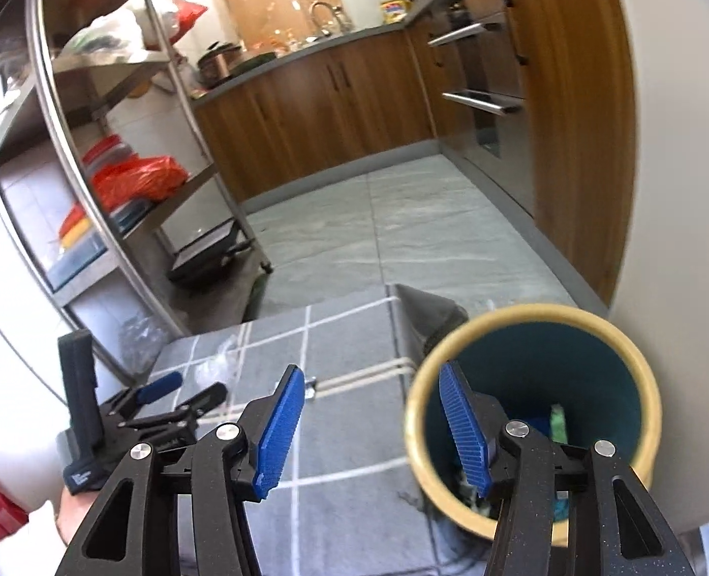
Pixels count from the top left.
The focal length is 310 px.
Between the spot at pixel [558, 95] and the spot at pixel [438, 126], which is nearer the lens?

spot at pixel [558, 95]

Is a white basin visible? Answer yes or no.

No

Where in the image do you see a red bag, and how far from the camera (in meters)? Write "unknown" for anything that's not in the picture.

[137, 178], 0.53 m

